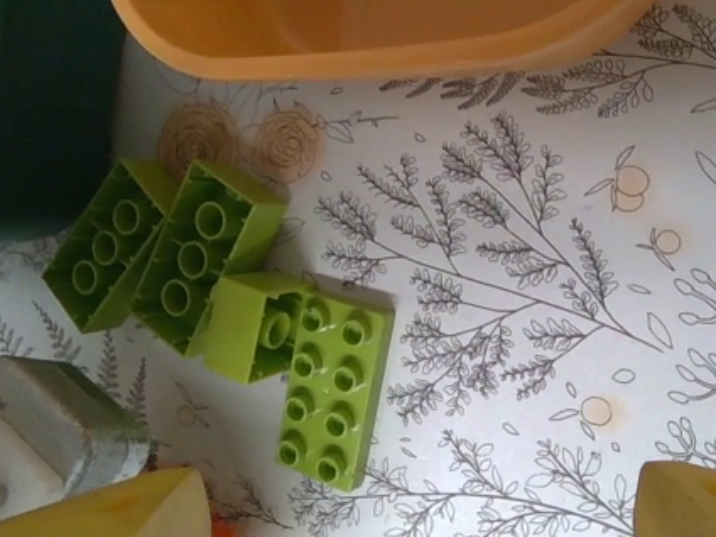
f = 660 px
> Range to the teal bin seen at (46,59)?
23.3 centimeters
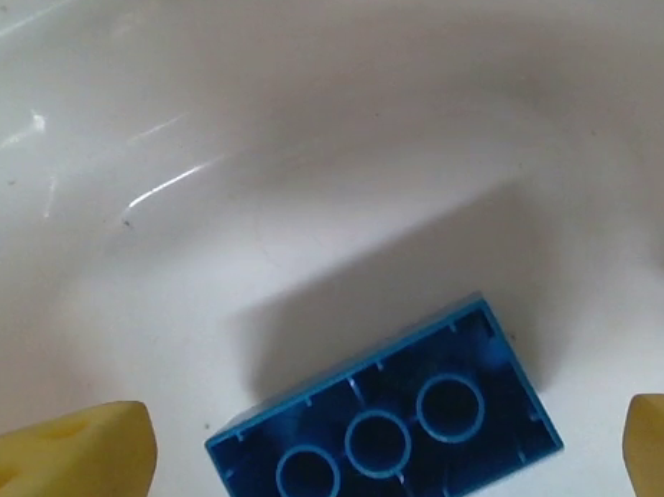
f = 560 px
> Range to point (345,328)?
13.4 centimeters
